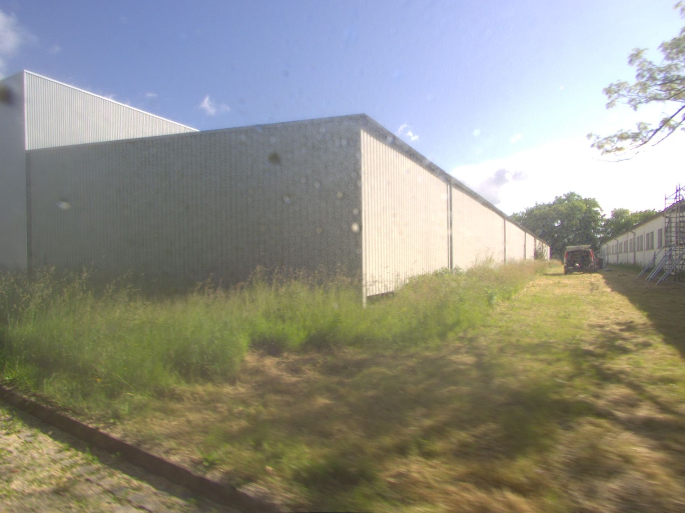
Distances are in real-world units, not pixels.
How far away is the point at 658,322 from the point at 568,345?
3726 mm

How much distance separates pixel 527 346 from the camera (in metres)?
6.43

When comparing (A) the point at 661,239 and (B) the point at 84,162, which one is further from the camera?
(A) the point at 661,239

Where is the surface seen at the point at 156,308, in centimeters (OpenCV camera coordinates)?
(-315, 83, 694)

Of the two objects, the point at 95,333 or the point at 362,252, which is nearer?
the point at 95,333

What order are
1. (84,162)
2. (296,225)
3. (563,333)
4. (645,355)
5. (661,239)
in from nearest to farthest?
(645,355)
(563,333)
(296,225)
(84,162)
(661,239)

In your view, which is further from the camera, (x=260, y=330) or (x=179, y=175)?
(x=179, y=175)

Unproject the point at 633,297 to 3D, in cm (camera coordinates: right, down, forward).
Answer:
(932, 127, 1394)

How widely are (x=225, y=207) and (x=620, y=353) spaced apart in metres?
9.05

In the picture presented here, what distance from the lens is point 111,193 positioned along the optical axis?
13543 mm

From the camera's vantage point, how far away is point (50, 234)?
15223 mm

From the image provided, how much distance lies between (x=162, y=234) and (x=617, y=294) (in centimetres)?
1552

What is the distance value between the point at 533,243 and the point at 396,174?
46.7 metres

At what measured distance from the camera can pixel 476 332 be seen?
7480 millimetres

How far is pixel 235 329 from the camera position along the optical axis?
17.9 feet

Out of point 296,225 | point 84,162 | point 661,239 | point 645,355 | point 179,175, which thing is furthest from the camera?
point 661,239

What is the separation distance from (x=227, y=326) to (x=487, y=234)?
66.9 ft

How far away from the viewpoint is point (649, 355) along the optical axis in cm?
619

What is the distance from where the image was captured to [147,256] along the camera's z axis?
499 inches

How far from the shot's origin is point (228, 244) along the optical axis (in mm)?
11129

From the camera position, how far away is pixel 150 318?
5863 millimetres

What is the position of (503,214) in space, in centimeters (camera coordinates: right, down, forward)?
(1049, -263, 2805)

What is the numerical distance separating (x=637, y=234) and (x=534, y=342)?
153 feet
